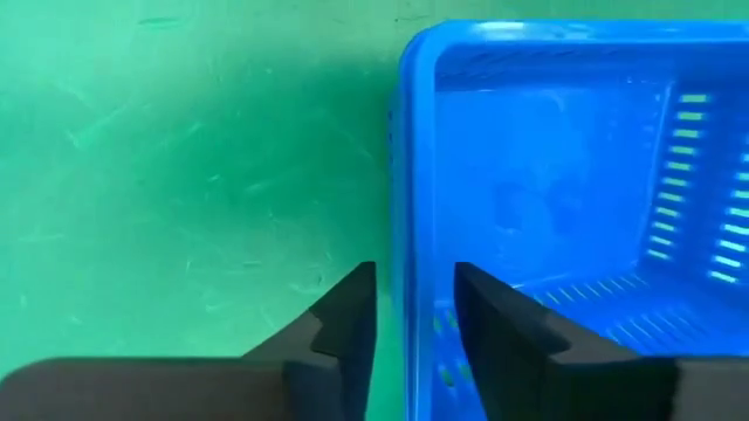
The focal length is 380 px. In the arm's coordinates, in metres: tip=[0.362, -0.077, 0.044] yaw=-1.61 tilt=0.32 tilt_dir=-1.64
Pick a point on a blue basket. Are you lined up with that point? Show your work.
Blue basket: pixel (570, 122)
Where the gripper would land: (365, 221)
Gap right in the picture ≈ 0.084 m
Gap up in the picture ≈ 0.037 m
Picture right, in the arm's axes = (cos(yaw), sin(yaw)) = (cos(-1.61), sin(-1.61)) = (-0.039, -0.999)
Picture up, in the arm's axes = (-sin(yaw), cos(yaw)) = (0.999, -0.039)
Move = gap right * picture right + gap up * picture up = 0.084 * (-0.039, -0.999) + 0.037 * (0.999, -0.039) = (0.034, -0.085) m
Target = tip + move = (0.362, -0.077) + (0.034, -0.085) = (0.396, -0.162) m
Distance to move = sqrt(0.034^2 + (-0.085)^2) = 0.092 m
Lined up (within 0.02 m)? 0.092 >= 0.02, so no
